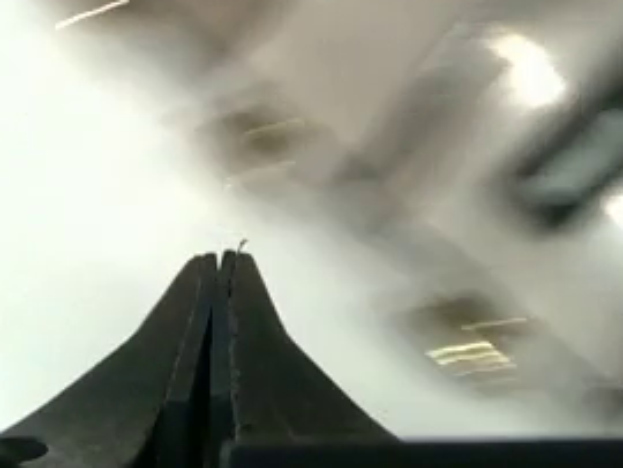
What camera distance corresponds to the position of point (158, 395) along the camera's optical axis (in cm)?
8.9

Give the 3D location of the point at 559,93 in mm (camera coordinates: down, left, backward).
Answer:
(-41, -72, -267)

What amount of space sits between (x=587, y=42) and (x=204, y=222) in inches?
5.08

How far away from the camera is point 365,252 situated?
0.278 meters

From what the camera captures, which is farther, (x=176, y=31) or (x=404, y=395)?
(x=176, y=31)

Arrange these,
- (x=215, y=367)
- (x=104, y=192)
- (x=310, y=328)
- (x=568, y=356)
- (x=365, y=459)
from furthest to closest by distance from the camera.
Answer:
1. (x=104, y=192)
2. (x=310, y=328)
3. (x=568, y=356)
4. (x=215, y=367)
5. (x=365, y=459)

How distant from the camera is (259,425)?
0.081 metres

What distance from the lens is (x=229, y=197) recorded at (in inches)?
11.52

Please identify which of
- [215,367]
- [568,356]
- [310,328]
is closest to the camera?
[215,367]

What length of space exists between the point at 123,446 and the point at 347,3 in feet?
0.773

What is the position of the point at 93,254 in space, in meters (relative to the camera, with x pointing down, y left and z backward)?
(0.007, 0.073, -0.303)

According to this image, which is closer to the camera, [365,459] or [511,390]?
[365,459]

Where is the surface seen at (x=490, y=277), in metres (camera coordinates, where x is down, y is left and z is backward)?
(0.012, -0.051, -0.267)

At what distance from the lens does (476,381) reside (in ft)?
0.869

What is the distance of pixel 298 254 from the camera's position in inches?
11.18

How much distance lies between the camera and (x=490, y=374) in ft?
0.867

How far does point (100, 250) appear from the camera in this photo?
0.303 meters

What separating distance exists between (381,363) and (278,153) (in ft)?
0.232

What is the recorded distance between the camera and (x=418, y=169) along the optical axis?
0.276 metres

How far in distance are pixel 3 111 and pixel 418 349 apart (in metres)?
0.169

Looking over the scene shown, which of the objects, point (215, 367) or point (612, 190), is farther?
point (612, 190)
